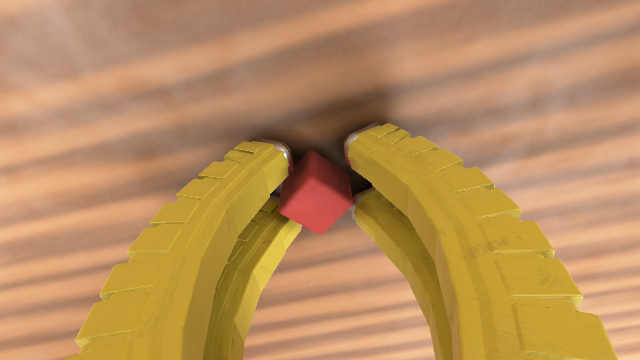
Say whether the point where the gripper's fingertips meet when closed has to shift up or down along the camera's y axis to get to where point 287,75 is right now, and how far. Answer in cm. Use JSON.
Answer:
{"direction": "up", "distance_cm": 3.9}

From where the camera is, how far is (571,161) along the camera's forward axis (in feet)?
0.485

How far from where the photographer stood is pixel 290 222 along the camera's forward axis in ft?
0.471

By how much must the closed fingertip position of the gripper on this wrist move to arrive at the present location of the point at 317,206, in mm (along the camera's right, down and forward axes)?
(-2, 10, -16)

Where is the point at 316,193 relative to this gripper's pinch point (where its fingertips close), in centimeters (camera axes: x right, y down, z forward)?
(-0.3, 0.5, -2.0)

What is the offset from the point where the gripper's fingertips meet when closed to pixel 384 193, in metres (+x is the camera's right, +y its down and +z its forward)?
(0.021, 0.004, -0.030)

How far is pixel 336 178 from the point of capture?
0.136 m

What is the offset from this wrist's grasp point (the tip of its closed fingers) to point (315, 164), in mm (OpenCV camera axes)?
(-3, -6, -14)

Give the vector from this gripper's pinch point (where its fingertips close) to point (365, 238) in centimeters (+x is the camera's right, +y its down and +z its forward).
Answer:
(2.2, 2.9, 2.4)

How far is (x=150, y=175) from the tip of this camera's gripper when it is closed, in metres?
0.075

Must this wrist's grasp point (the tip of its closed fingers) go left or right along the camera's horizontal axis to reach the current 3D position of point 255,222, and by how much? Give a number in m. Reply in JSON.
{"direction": "left", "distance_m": 0.028}

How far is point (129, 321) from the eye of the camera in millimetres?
72

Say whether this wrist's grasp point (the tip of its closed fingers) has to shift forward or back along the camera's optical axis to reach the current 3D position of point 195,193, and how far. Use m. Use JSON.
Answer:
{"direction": "back", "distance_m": 0.037}

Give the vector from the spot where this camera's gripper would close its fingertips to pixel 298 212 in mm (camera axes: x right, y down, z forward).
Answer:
(-10, 12, -15)

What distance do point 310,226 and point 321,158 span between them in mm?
28

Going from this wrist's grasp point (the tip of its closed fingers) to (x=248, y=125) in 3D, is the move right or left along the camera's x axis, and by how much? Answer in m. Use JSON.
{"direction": "left", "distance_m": 0.030}

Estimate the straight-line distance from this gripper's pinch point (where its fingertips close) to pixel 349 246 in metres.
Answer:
0.046

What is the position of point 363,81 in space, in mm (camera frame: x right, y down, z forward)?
(16, -37, 126)

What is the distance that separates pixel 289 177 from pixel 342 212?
0.028 m

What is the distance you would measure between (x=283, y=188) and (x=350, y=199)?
0.030 m
